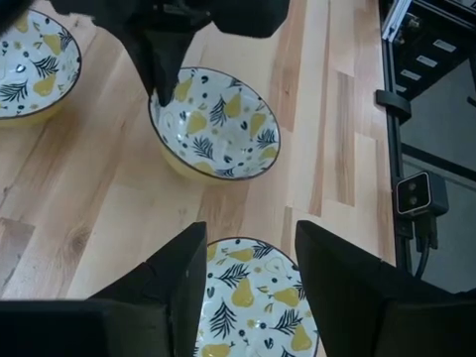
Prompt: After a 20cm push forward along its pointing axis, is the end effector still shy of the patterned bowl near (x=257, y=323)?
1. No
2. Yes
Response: 1

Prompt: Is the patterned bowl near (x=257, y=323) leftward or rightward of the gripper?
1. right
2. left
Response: 1

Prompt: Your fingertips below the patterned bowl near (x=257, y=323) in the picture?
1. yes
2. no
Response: 2

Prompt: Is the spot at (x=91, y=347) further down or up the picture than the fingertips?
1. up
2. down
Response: 2

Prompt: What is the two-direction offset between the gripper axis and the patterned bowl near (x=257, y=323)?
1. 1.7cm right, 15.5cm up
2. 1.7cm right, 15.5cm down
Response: 2

